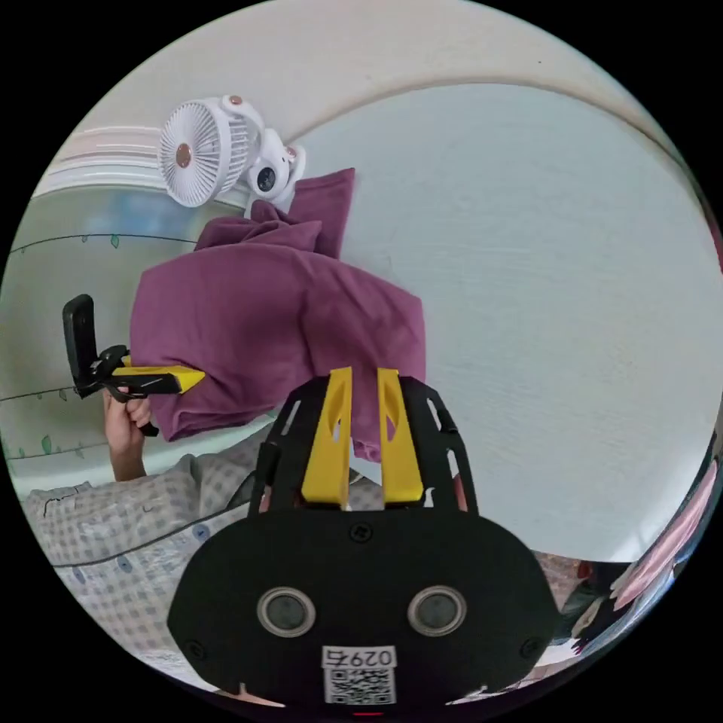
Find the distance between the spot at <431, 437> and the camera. 7.5 centimetres
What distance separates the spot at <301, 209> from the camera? 23.4 centimetres
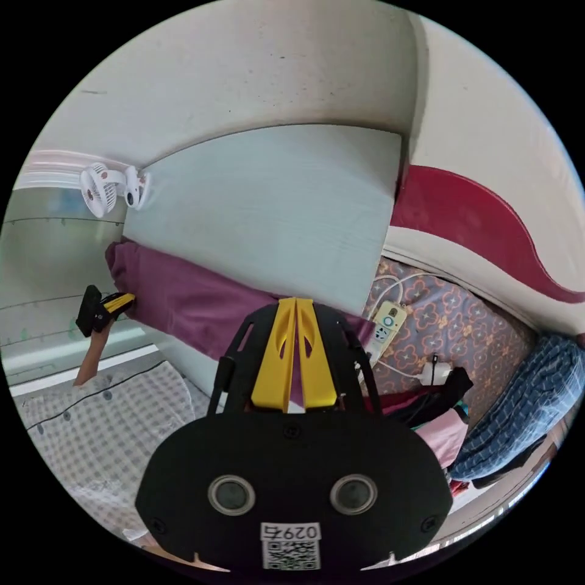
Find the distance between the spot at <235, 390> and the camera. 6.1 centimetres
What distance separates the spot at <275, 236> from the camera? 22.2 centimetres
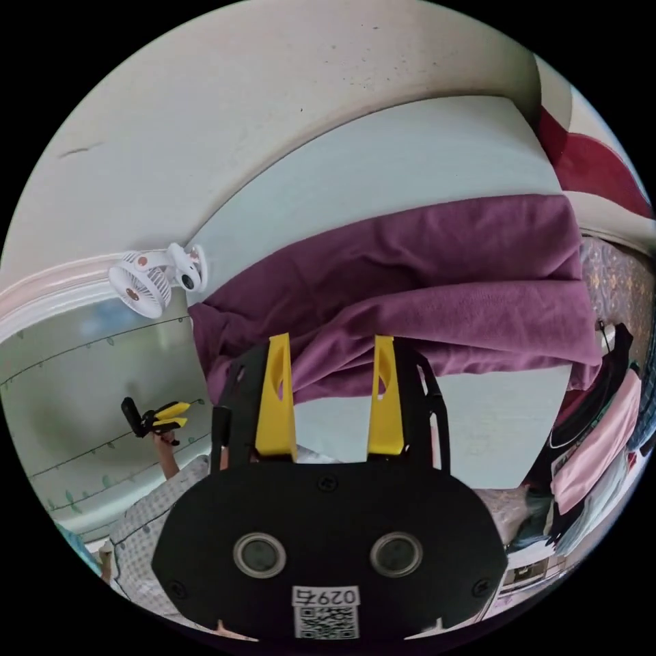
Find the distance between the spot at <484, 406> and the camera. 17.4 centimetres
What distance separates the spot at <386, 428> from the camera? 6.5 centimetres
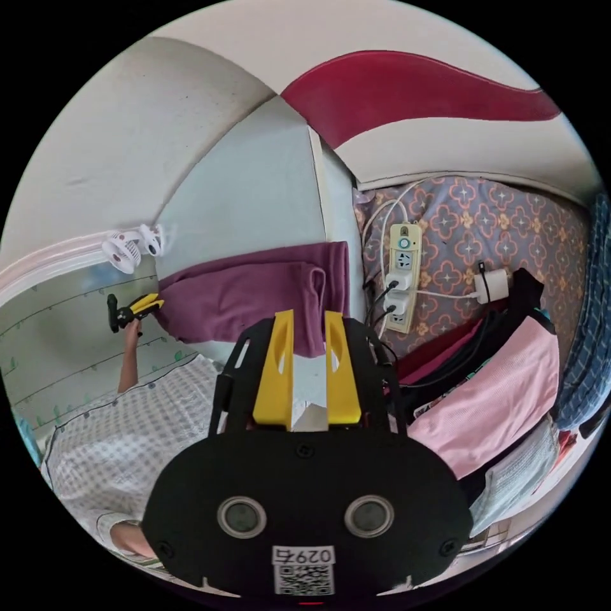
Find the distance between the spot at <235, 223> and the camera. 28.3 centimetres
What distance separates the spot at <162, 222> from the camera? 49.1 centimetres
